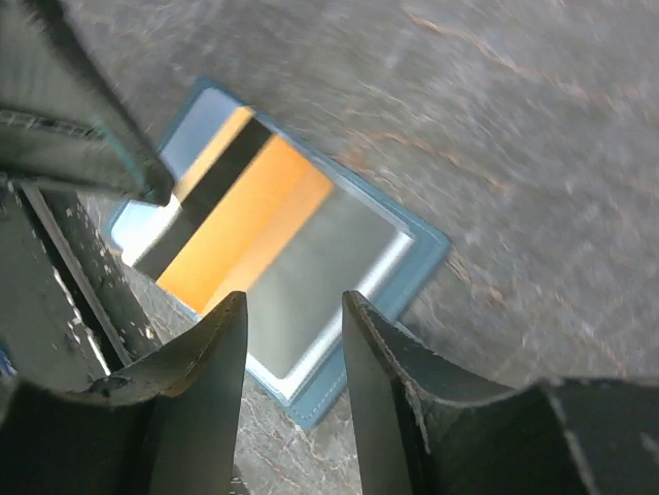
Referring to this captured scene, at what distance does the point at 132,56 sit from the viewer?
0.851 ft

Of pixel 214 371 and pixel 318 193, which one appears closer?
pixel 214 371

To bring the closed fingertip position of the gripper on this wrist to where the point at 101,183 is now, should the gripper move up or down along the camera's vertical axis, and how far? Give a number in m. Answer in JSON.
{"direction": "up", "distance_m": 0.042}

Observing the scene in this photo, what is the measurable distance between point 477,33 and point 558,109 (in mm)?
50

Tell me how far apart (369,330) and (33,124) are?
0.137 metres

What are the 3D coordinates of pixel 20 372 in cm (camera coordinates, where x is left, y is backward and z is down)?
(18.1, -24.6, 7.3)

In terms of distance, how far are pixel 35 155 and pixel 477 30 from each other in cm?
19.0

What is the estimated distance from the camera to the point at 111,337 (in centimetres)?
24.0

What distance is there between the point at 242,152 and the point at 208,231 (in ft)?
0.126

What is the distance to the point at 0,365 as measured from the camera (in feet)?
0.814

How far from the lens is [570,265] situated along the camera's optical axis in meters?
0.179

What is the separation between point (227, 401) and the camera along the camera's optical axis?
0.330 ft

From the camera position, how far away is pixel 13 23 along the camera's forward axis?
13.6cm

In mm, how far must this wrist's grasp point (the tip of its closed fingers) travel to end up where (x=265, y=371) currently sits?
71

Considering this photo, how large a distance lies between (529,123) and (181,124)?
0.569ft

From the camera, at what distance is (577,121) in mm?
186

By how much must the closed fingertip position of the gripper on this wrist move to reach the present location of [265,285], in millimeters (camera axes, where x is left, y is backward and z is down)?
(18, -56, 0)

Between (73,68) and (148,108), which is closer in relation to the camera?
(73,68)

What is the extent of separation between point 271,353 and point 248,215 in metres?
0.064

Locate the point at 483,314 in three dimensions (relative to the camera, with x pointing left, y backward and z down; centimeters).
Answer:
(-6.2, -18.5, 2.7)

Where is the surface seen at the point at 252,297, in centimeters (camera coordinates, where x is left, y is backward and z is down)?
(3.6, -20.7, 2.3)

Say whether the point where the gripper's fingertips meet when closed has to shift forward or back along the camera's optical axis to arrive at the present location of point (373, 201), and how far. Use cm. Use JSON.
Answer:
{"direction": "forward", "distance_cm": 4.8}

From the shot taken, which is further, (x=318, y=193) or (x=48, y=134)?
(x=318, y=193)

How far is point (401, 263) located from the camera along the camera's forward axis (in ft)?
0.618

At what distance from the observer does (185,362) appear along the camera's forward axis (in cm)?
8.5

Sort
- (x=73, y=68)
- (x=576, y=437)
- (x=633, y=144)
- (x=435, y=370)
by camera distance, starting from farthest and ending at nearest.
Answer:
(x=633, y=144)
(x=73, y=68)
(x=435, y=370)
(x=576, y=437)

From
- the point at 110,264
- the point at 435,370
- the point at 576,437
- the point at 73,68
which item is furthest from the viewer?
the point at 110,264
